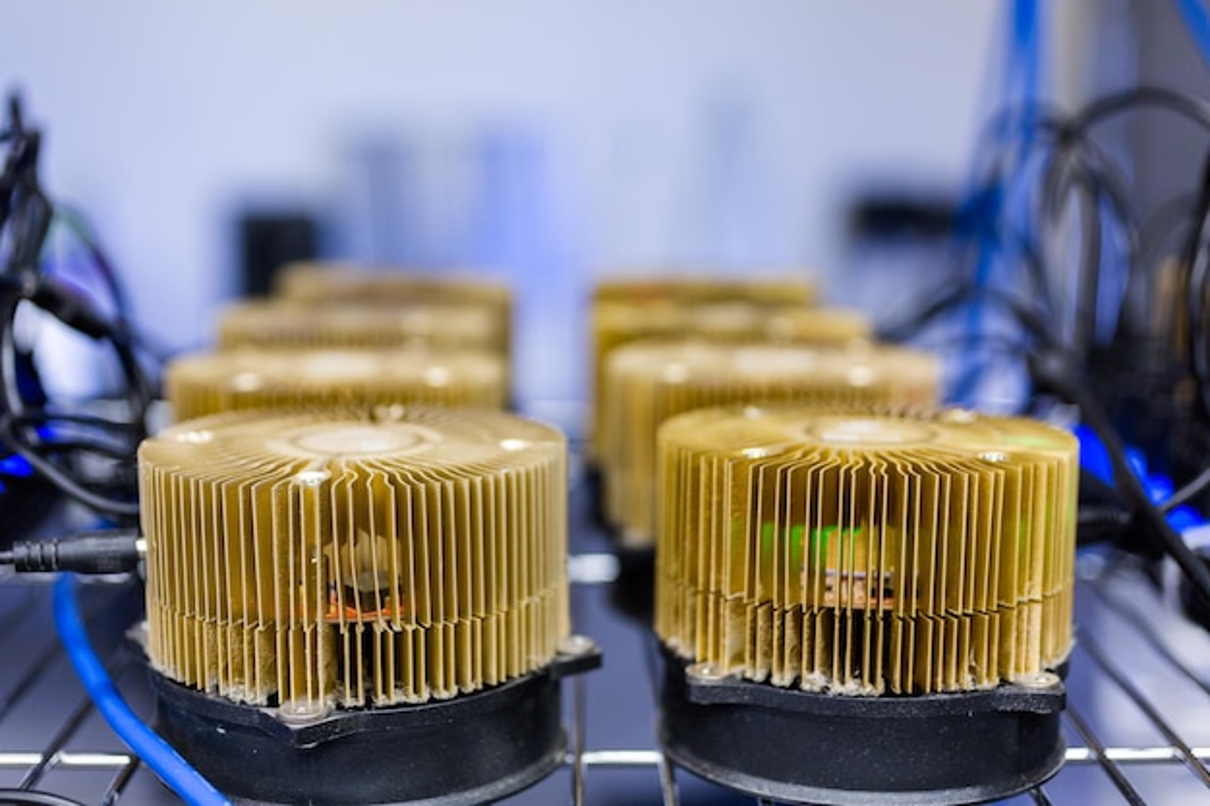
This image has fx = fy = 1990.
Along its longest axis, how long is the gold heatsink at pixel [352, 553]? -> 9.4 cm
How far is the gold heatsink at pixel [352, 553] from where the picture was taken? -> 44.1 cm
